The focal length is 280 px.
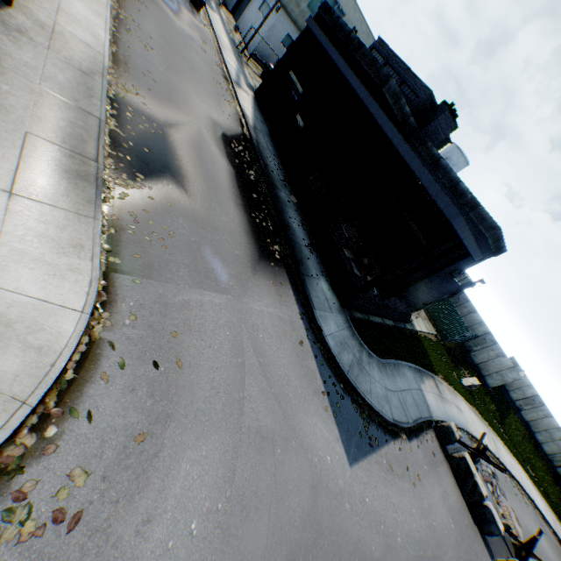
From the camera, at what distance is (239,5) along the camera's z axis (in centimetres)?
3231

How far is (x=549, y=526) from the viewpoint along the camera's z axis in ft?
68.7

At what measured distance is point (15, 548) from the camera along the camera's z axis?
10.9 ft

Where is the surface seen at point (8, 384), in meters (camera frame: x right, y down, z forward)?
(-3.73, 1.42, 3.85)

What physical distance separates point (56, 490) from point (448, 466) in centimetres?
1587

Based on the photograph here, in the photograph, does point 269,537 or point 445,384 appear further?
point 445,384

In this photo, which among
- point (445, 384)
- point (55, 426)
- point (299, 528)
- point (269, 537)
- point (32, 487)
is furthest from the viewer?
point (445, 384)

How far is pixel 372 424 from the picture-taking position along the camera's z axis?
10406 millimetres

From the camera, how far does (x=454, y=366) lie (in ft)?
81.1

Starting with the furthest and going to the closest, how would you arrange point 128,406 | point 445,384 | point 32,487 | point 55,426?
1. point 445,384
2. point 128,406
3. point 55,426
4. point 32,487

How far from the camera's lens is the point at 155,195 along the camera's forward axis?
8.20 m

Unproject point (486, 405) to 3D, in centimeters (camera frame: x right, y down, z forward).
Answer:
(1867, 1130, 2538)

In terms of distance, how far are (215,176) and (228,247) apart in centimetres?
367

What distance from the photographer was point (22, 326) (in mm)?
4273

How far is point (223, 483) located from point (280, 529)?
1.67 meters

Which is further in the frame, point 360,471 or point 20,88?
point 360,471

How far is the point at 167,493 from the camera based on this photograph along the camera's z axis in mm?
4715

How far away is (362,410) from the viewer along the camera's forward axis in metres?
10.4

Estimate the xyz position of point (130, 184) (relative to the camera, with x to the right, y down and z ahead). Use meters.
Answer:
(-4.11, -2.62, 7.66)

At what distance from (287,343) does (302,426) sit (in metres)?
2.48

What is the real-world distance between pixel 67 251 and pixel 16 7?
7964 millimetres

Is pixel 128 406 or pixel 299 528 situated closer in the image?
pixel 128 406

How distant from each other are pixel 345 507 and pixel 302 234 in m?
11.0
